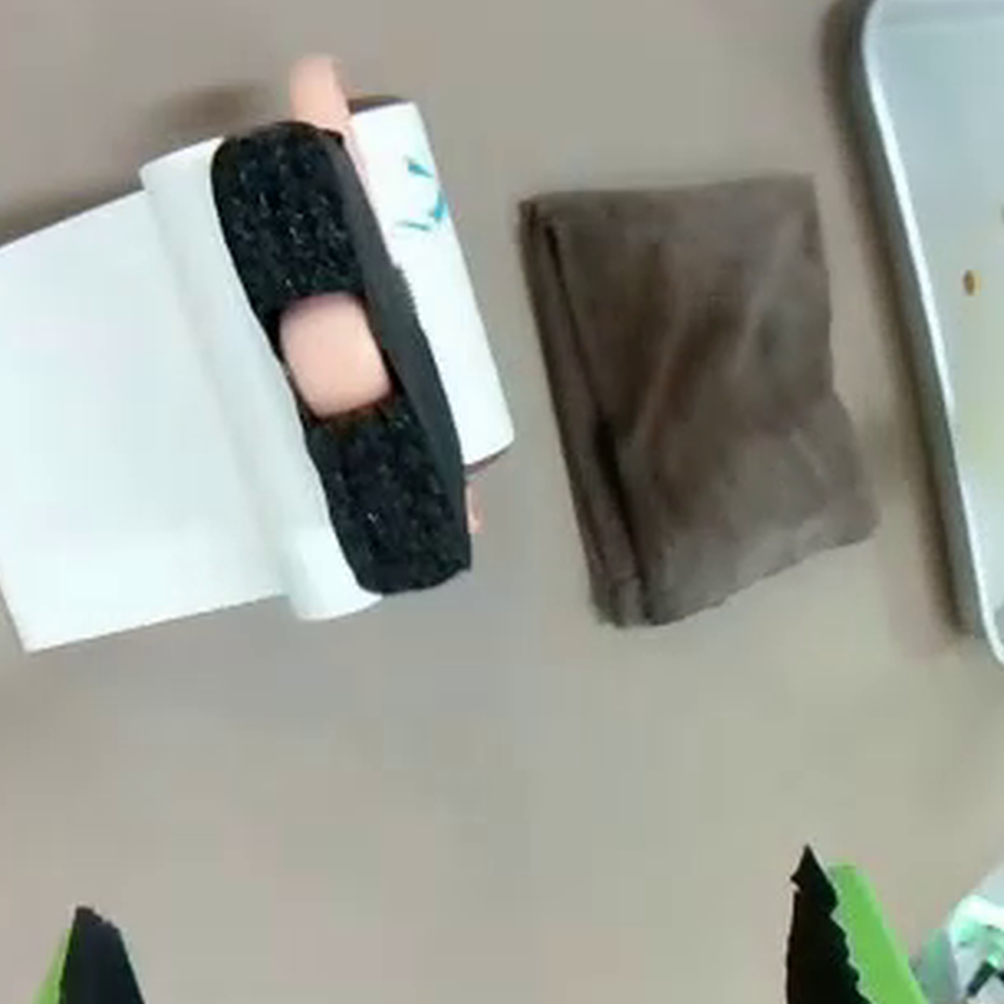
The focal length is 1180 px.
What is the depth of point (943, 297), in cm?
57.8
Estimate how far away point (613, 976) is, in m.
0.466
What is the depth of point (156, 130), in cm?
32.0
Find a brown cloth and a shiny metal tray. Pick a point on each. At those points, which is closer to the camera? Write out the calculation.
Brown cloth: at (679, 297), depth ≈ 43.9 cm
Shiny metal tray: at (985, 100), depth ≈ 60.3 cm
Depths: 43.9 < 60.3
Closer to the camera: brown cloth
